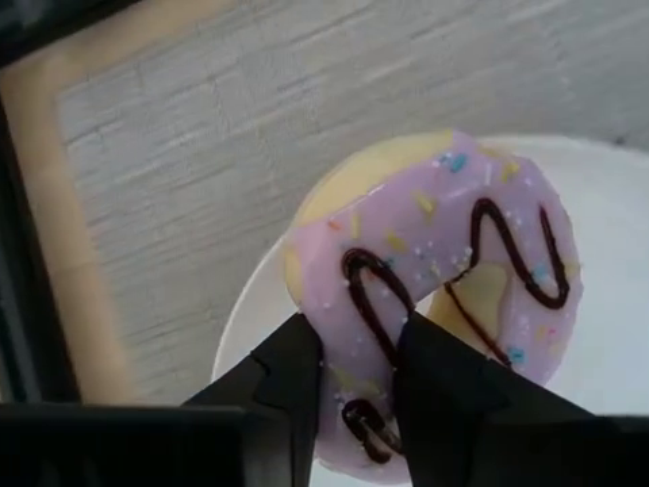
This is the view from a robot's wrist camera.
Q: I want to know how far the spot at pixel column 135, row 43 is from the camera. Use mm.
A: 176
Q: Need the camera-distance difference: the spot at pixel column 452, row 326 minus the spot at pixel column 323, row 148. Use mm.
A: -66
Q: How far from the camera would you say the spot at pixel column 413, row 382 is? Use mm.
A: 80
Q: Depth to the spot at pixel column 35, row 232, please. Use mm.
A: 182
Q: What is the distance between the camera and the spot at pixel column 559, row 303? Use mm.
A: 104
